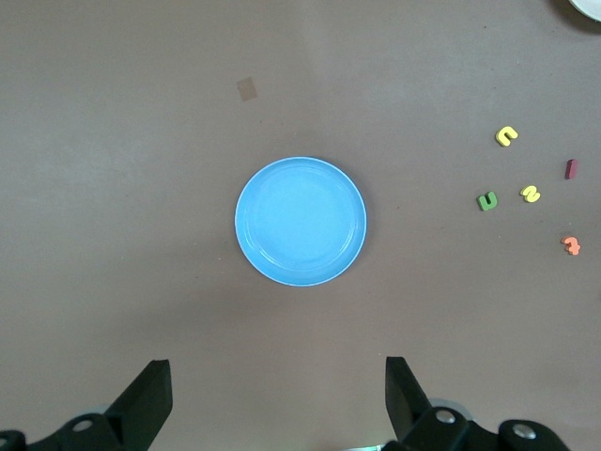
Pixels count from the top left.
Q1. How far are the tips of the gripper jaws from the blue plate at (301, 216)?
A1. It's 16.1 in.

